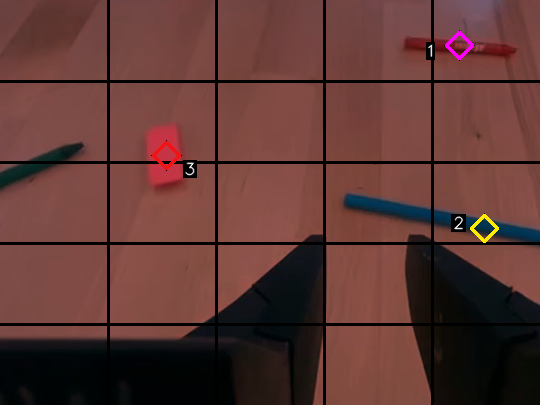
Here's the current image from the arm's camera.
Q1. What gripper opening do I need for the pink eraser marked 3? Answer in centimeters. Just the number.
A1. 2.2

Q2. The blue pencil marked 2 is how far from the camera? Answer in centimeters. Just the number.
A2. 24.5

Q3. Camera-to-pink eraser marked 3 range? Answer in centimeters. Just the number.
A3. 26.6

